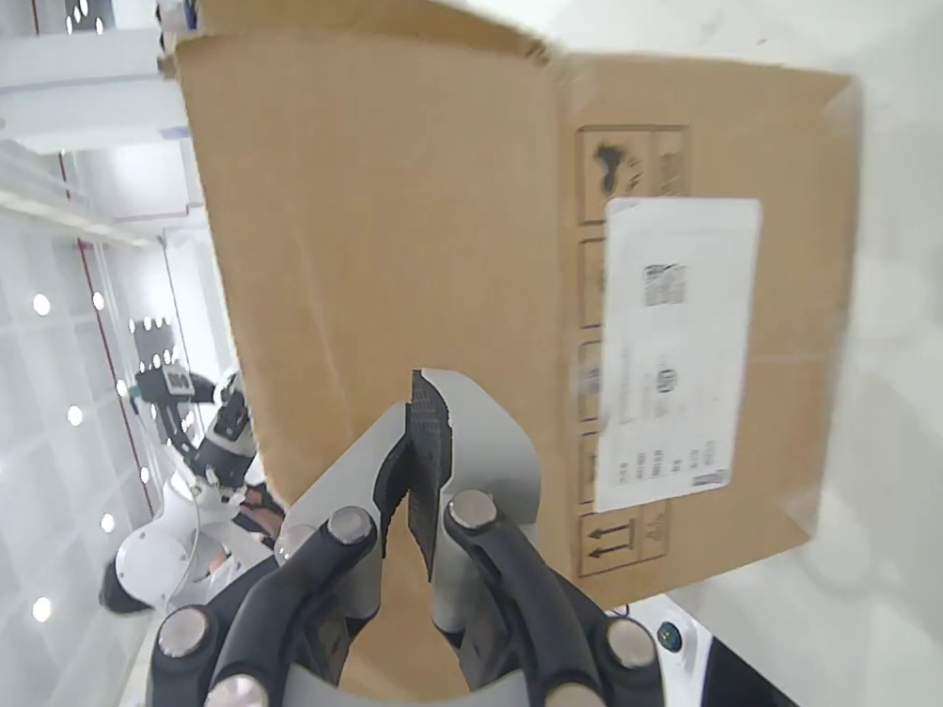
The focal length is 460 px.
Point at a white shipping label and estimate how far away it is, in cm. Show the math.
Position in the image: (678, 350)
Edges: (672, 498), (684, 197)
Size in pixels = sqrt((684 - 672)^2 + (498 - 197)^2) = 301 px
Actual size: about 13.0 cm
Distance from the camera = focal length * actual size / size in pixels = 460 * 13.0 / 301 = 19.9 cm
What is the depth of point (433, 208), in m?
0.150
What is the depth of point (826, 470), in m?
0.227
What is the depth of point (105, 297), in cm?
642.7
